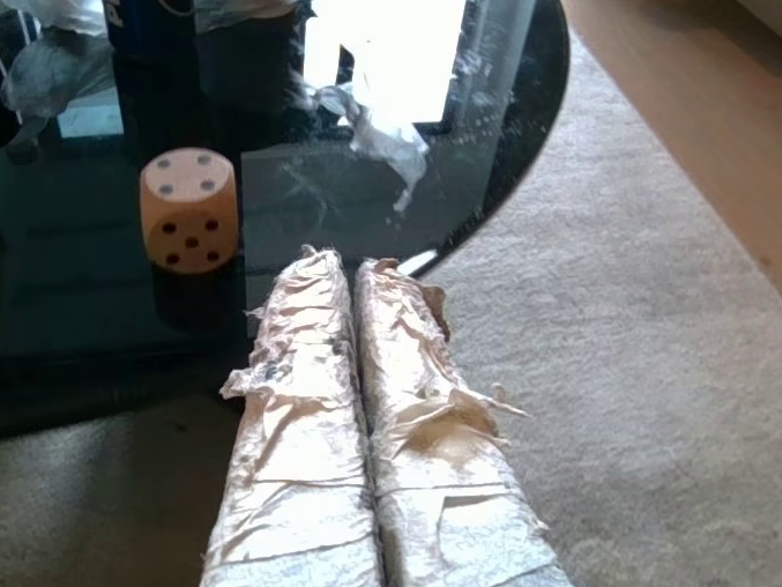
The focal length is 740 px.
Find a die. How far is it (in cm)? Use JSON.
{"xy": [186, 179], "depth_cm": 38.3}
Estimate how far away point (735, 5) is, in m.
1.579
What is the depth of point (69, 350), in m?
0.374
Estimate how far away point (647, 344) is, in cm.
95.1
